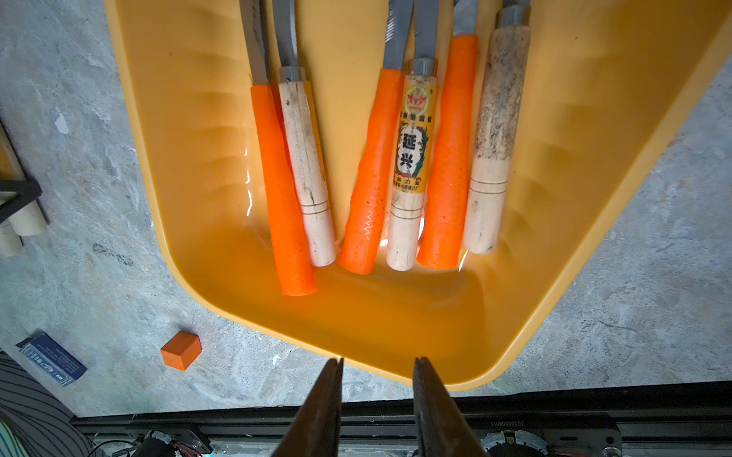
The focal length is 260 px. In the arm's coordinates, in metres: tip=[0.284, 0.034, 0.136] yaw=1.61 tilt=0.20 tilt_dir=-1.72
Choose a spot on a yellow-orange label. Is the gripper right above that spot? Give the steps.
Yellow-orange label: at (420, 86)
Where the gripper would land: (402, 239)
Offset right in the image ~ 0.005 m
Offset up in the image ~ 0.093 m
Image right, in the arm's axes = (cos(yaw), sin(yaw)) = (cos(1.61), sin(1.61)) = (-0.039, 0.999)
Image up, in the arm's axes = (-sin(yaw), cos(yaw)) = (-0.999, -0.039)
Move = offset right * image right + offset up * image up = 0.005 * (-0.039, 0.999) + 0.093 * (-0.999, -0.039) = (-0.093, 0.001) m
Goal = tip + move = (0.284, 0.034) + (-0.093, 0.001) = (0.191, 0.035) m
Distance to move = sqrt((-0.093)**2 + 0.001**2) = 0.093 m
Lined up (within 0.02 m)? 0.093 >= 0.02, so no
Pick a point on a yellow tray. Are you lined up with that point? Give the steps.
Yellow tray: at (626, 62)
Where the gripper would land: (402, 239)
Offset right in the image ~ 0.098 m
Offset up in the image ~ 0.101 m
Image right, in the arm's axes = (cos(yaw), sin(yaw)) = (cos(1.61), sin(1.61)) = (-0.039, 0.999)
Image up, in the arm's axes = (-sin(yaw), cos(yaw)) = (-0.999, -0.039)
Move = offset right * image right + offset up * image up = 0.098 * (-0.039, 0.999) + 0.101 * (-0.999, -0.039) = (-0.105, 0.094) m
Goal = tip + move = (0.284, 0.034) + (-0.105, 0.094) = (0.179, 0.128) m
Distance to move = sqrt((-0.105)**2 + 0.094**2) = 0.141 m
Lined up (within 0.02 m)? 0.141 >= 0.02, so no
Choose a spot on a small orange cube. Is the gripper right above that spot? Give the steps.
Small orange cube: at (181, 349)
Where the gripper would land: (402, 239)
Offset right in the image ~ -0.274 m
Offset up in the image ~ -0.182 m
Image right, in the arm's axes = (cos(yaw), sin(yaw)) = (cos(1.61), sin(1.61)) = (-0.039, 0.999)
Image up, in the arm's axes = (-sin(yaw), cos(yaw)) = (-0.999, -0.039)
Move = offset right * image right + offset up * image up = -0.274 * (-0.039, 0.999) + (-0.182) * (-0.999, -0.039) = (0.193, -0.267) m
Goal = tip + move = (0.284, 0.034) + (0.193, -0.267) = (0.477, -0.233) m
Distance to move = sqrt(0.193**2 + (-0.267)**2) = 0.329 m
Lined up (within 0.02 m)? 0.329 >= 0.02, so no
